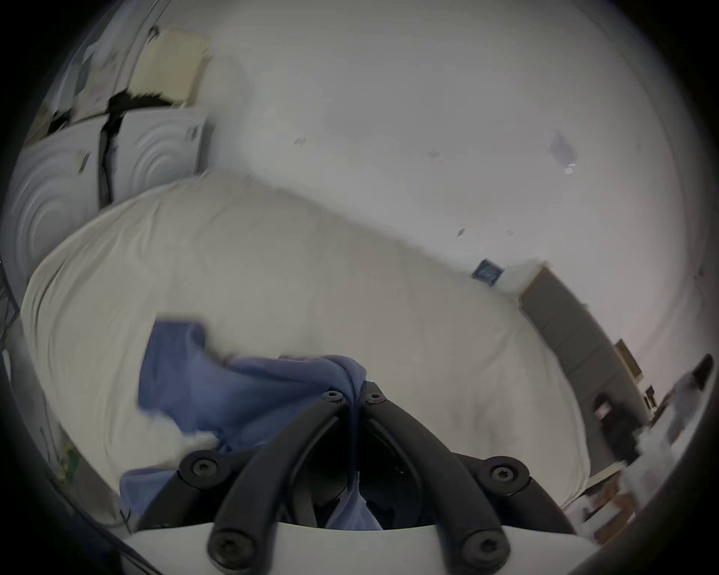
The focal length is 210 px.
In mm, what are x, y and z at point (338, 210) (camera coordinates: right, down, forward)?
(-114, -418, 1096)

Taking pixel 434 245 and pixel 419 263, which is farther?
pixel 434 245

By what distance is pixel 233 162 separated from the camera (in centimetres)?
98.2

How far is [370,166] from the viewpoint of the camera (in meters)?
0.950

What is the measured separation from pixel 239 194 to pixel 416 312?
81.8 centimetres

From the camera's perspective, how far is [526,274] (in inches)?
44.65

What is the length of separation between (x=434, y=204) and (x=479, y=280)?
51.0 centimetres

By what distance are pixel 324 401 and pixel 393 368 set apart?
0.355m

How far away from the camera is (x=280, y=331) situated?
0.372m

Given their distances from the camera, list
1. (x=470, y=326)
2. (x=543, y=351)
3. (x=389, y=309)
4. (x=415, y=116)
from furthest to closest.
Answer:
(x=415, y=116)
(x=543, y=351)
(x=470, y=326)
(x=389, y=309)

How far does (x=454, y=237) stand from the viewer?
3.588 ft

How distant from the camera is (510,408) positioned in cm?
42.9

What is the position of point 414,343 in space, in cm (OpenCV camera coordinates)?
(13.1, 13.1, 49.3)

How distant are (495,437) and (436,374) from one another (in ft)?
0.742

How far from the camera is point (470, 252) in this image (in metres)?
1.125

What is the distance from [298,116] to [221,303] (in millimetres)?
1024

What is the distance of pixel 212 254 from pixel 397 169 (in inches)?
35.47

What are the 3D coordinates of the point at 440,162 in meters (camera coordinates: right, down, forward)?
(0.398, -0.625, 0.888)

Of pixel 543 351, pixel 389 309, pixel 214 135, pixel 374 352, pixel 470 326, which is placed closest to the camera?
pixel 374 352

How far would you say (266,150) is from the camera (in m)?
0.938

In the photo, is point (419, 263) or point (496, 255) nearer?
point (419, 263)

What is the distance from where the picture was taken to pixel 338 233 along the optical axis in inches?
31.15

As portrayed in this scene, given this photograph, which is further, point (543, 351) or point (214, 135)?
point (214, 135)
